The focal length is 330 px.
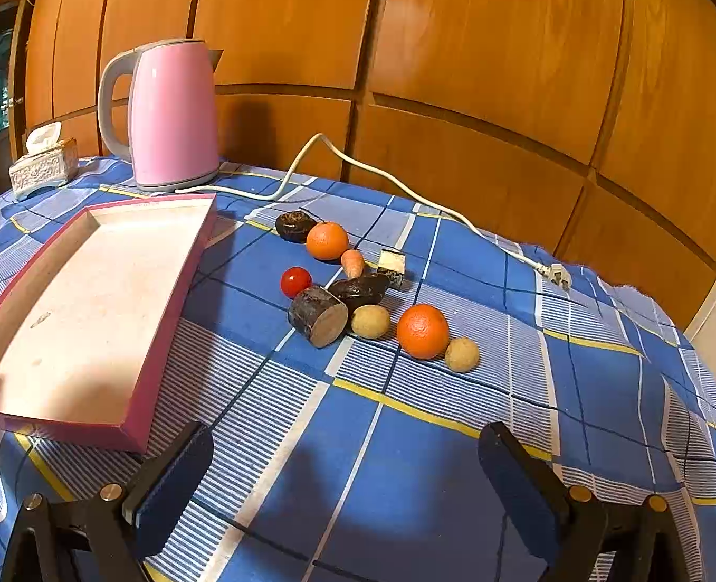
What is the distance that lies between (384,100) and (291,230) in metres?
0.30

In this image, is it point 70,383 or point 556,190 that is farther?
point 556,190

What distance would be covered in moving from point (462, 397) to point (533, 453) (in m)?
0.07

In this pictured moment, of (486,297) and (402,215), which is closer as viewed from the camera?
(486,297)

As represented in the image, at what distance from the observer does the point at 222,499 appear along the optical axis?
0.400ft

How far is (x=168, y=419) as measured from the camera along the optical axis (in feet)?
0.49

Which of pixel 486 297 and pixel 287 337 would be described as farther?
pixel 486 297

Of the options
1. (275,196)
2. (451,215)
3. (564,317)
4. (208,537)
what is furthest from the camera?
(451,215)

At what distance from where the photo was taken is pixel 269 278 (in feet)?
0.92

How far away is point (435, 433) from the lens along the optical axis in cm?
18.2

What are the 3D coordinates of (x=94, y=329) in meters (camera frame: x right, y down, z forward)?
(-0.198, 0.022, 0.183)

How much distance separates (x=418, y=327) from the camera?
22.2 centimetres

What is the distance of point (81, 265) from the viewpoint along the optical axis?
243mm

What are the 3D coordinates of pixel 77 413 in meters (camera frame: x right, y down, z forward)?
(-0.168, 0.068, 0.129)

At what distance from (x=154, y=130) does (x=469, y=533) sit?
0.56 m

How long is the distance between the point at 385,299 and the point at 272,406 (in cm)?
14.9

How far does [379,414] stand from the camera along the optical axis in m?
0.19

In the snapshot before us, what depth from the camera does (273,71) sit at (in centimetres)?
46.4

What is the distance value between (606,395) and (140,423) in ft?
1.21

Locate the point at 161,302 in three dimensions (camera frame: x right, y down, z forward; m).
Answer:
(-0.153, 0.005, 0.220)

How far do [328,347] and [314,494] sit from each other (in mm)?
109

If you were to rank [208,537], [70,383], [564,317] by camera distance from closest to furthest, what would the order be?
[208,537] → [70,383] → [564,317]

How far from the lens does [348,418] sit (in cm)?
18.1
